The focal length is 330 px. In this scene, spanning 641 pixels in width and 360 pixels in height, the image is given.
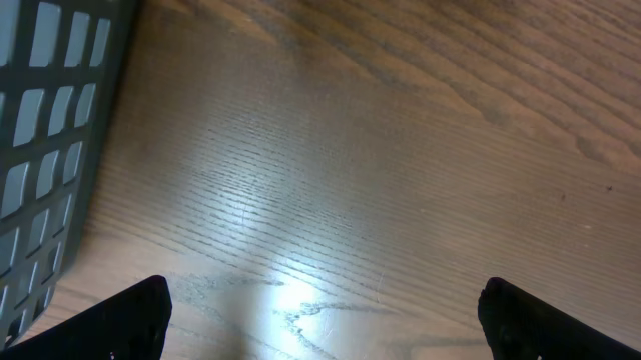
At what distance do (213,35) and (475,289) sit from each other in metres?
0.30

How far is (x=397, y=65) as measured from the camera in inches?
9.22

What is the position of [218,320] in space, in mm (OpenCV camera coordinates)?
(-94, 126, 292)

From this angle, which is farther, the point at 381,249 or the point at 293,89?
the point at 381,249

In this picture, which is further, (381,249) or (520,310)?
(381,249)

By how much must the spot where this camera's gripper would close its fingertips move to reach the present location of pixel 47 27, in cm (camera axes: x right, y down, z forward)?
(-11.2, -9.7, 3.7)

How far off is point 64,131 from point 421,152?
0.753 feet

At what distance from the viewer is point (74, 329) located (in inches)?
2.53

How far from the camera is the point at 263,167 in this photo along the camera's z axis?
0.25 m

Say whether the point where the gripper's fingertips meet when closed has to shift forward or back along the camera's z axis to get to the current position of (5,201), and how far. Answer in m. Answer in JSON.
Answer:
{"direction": "forward", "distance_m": 0.051}

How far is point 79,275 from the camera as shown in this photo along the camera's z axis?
0.28m

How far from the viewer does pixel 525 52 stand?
234mm

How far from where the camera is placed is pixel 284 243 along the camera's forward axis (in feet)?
0.89

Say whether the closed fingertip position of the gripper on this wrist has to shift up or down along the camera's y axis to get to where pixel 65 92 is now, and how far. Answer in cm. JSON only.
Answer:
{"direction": "up", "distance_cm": 7.8}

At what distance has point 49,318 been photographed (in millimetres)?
287

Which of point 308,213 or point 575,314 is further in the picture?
point 575,314

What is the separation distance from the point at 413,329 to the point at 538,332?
0.25m

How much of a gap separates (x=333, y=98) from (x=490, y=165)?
0.14 metres

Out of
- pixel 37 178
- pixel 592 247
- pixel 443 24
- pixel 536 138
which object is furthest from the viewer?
pixel 592 247

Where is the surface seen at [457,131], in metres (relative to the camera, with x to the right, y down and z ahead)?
(0.103, -0.038, 0.249)

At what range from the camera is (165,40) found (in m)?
0.23

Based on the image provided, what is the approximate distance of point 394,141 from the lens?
250 millimetres

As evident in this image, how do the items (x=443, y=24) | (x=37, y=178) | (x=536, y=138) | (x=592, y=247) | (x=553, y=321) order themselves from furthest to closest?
1. (x=592, y=247)
2. (x=536, y=138)
3. (x=443, y=24)
4. (x=37, y=178)
5. (x=553, y=321)

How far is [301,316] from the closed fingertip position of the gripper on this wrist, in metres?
0.22

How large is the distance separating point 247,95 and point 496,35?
18.3 centimetres

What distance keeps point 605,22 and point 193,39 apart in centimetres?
29.2

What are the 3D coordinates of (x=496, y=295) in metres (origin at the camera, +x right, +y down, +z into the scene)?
(0.047, 0.031, 0.087)
